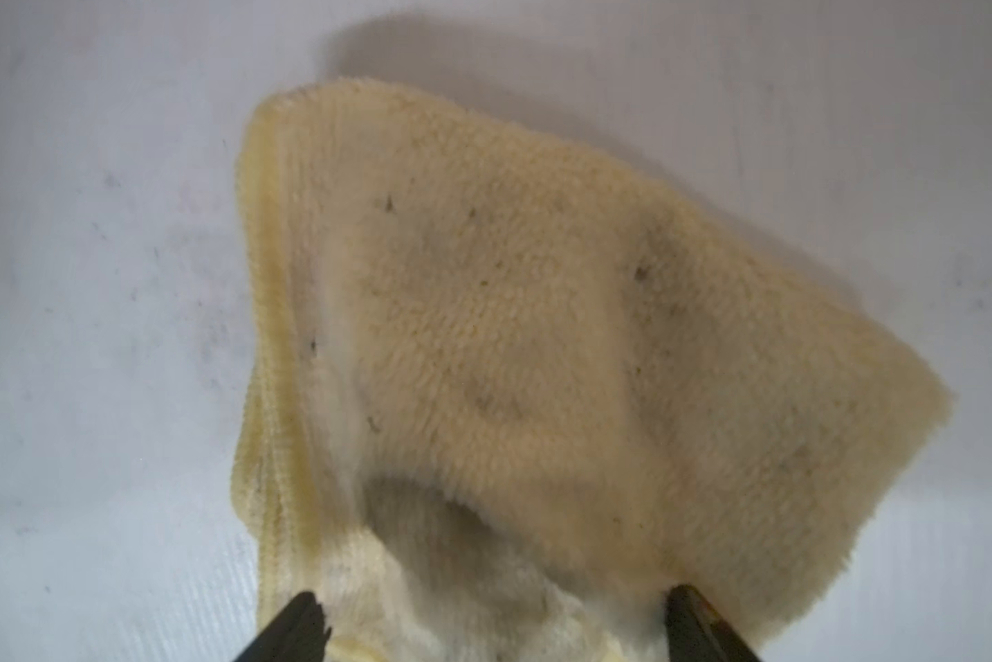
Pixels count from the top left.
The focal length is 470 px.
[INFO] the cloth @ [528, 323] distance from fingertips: 0.058 metres
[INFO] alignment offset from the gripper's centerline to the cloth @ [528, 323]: right: 0.008 metres; up: 0.055 metres
